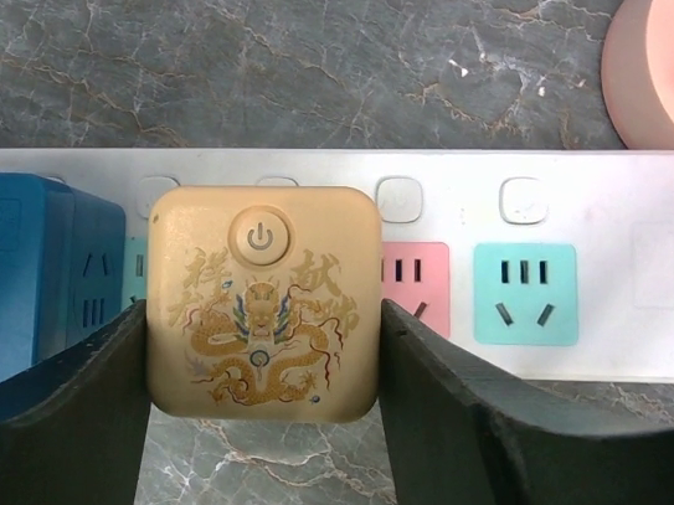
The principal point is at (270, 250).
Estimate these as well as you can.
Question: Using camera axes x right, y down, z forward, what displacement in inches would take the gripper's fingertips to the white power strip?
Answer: 4.5, -1.3, 1.1

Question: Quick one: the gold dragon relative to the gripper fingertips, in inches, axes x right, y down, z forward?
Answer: 0.0, 0.1, -1.0

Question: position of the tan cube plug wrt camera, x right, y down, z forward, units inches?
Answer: -0.1, 0.4, 4.9

